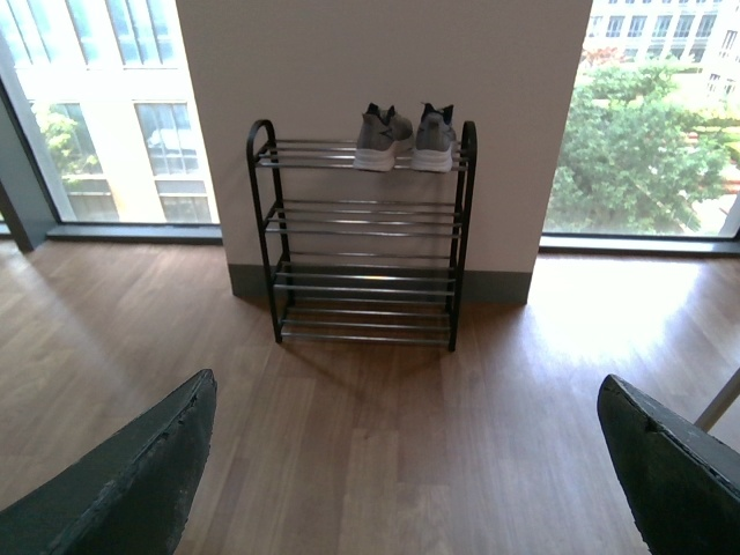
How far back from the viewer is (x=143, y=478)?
72mm

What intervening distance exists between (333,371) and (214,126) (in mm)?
675

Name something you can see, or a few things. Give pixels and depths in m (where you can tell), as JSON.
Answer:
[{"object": "wall", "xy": [383, 57]}, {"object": "grey sneakers", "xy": [404, 139], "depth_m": 0.990}]

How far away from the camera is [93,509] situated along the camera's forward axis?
0.062 metres

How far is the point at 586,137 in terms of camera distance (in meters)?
1.484

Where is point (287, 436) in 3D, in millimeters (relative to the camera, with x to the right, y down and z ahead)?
(-175, 325, 971)

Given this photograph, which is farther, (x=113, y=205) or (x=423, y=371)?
(x=113, y=205)

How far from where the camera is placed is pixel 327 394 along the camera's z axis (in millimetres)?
1066

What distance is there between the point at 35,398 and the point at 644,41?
1.875 m

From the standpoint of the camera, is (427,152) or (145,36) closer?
(427,152)

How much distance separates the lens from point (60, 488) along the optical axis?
66 millimetres

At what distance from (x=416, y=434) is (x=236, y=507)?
38.0 centimetres

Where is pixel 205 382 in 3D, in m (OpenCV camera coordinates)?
(-0.034, 0.020, 0.093)

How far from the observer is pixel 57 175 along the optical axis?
1714mm

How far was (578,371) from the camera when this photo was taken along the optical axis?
1128mm

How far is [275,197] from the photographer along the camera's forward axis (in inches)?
48.11

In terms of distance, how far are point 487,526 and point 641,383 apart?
56.1 cm

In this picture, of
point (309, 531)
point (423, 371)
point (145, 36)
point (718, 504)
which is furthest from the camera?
point (145, 36)
